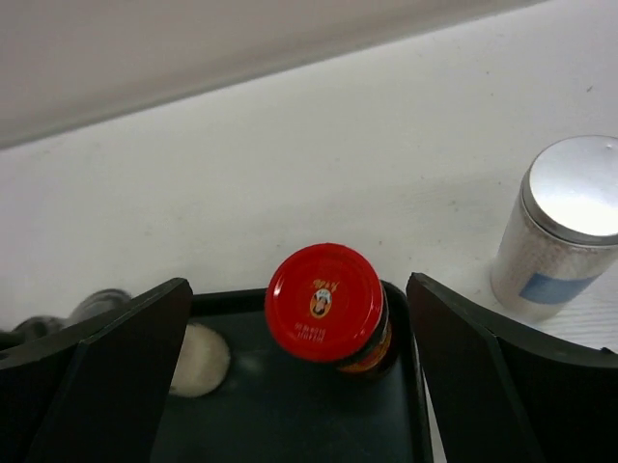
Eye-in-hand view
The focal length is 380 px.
Is point (x=486, y=91) less than 7 in away from where the picture was taken?
=> no
Quick one: point (x=222, y=30) or the red-capped bottle at (x=323, y=304), which is farther out from the camera?
=> point (x=222, y=30)
Tell me the distance from the viewpoint to the silver-topped bottle at (x=565, y=227). Use inches.
=> 7 in
I'd like the distance from the camera to point (x=503, y=186). Use inches.
=> 14 in
Which one is farther, camera-wise: point (x=14, y=141) or point (x=436, y=229)?
=> point (x=14, y=141)
Please report the distance between the lens and point (x=100, y=377). Use inches.
=> 3 in
